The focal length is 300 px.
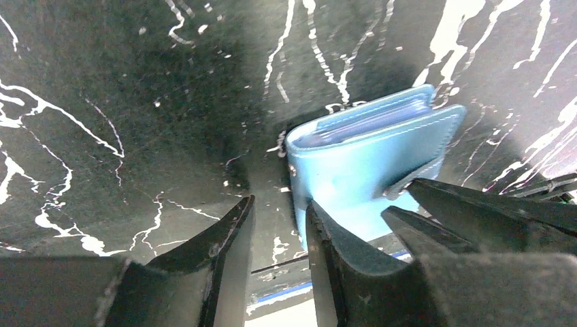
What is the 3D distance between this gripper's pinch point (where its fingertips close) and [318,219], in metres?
0.041

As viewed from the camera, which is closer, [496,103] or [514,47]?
[514,47]

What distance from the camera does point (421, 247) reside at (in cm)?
13.7

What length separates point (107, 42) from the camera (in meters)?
0.079

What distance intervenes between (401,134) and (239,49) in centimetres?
7.6

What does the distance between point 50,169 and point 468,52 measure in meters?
0.173

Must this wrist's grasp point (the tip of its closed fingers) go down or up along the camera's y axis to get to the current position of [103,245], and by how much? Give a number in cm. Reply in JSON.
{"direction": "down", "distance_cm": 2.1}

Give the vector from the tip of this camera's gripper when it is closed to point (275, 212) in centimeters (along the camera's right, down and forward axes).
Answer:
(-0.2, 0.9, 2.3)

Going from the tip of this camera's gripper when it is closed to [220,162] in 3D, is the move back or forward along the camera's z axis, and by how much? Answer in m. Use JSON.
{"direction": "back", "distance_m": 0.022}

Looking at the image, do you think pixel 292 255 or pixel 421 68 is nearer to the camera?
pixel 421 68

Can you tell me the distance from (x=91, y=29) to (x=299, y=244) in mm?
182

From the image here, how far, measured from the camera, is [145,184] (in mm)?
122

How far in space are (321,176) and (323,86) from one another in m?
0.040

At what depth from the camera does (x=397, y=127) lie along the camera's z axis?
12.4cm

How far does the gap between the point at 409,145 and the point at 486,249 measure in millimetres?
66

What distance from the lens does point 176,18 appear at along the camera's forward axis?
0.080 metres

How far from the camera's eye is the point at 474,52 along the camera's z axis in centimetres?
12.9

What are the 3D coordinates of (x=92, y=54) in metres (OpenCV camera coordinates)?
(-0.052, -0.031, 0.080)

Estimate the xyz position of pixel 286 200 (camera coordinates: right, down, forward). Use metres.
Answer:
(0.002, 0.019, 0.168)

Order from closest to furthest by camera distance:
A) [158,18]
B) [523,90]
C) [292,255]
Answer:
1. [158,18]
2. [523,90]
3. [292,255]

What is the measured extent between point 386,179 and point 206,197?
0.092 meters

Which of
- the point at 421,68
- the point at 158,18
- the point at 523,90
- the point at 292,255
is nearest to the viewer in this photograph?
the point at 158,18

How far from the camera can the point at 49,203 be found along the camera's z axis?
11.3 cm

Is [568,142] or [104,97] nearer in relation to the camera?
[104,97]

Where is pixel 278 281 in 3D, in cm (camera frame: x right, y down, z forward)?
(-0.4, 10.5, 26.8)

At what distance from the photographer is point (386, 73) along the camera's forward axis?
0.121 metres

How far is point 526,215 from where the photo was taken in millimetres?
118
